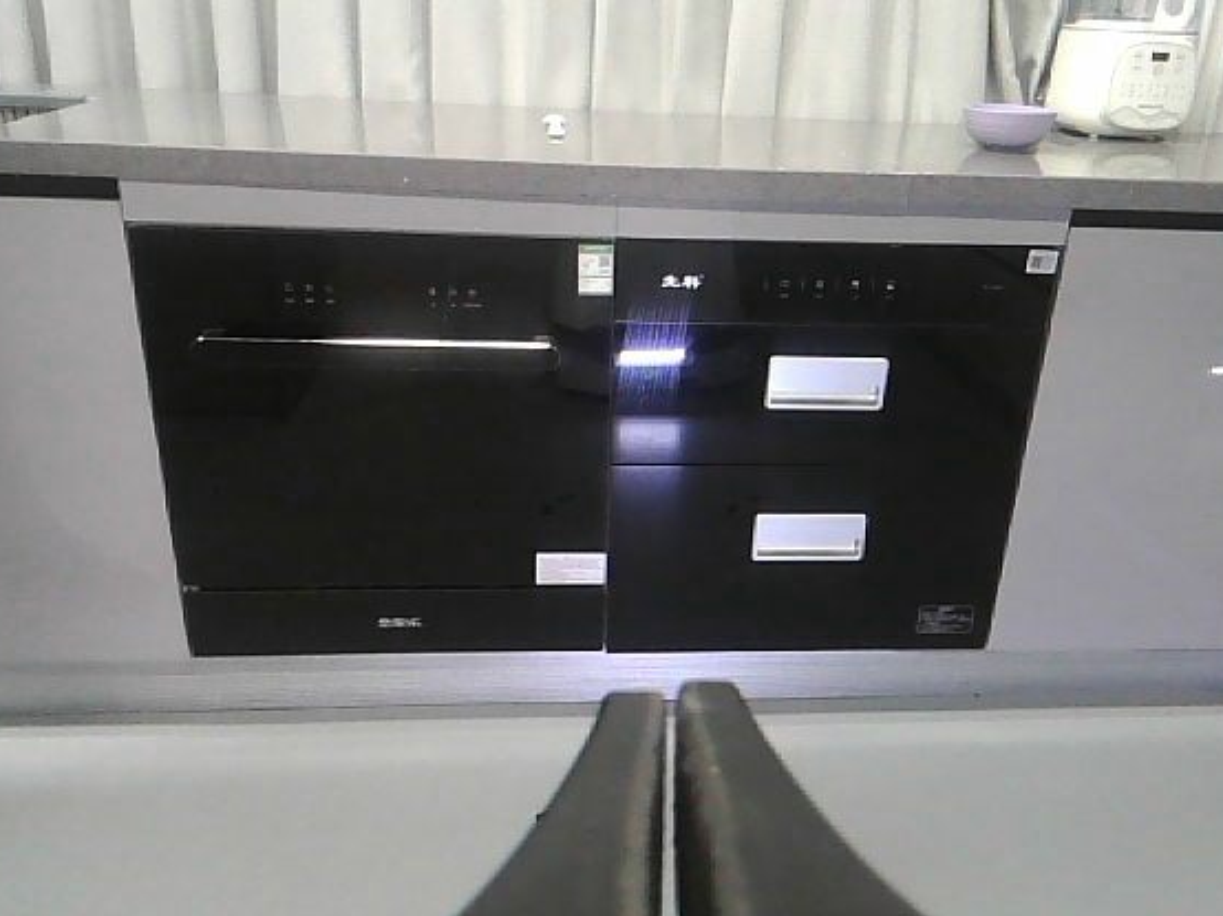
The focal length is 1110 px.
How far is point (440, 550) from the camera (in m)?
1.549
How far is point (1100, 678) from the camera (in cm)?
176.0
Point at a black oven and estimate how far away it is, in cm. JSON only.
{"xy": [380, 442], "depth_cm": 146.9}
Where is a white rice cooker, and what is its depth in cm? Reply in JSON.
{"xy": [1126, 67], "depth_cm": 175.2}
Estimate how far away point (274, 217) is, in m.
1.337
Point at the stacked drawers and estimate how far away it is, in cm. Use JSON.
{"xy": [820, 464], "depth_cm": 155.1}
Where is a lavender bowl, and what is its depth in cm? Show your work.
Pixel: (1012, 124)
Edge pixels: (968, 126), (1051, 126)
Size in the image = 1051 - 968 = 83 px
Physical size ≈ 11.4 cm
Distance from the camera = focal length · physical size / size in the image = 1110 · 11.4 / 83 = 152.5 cm
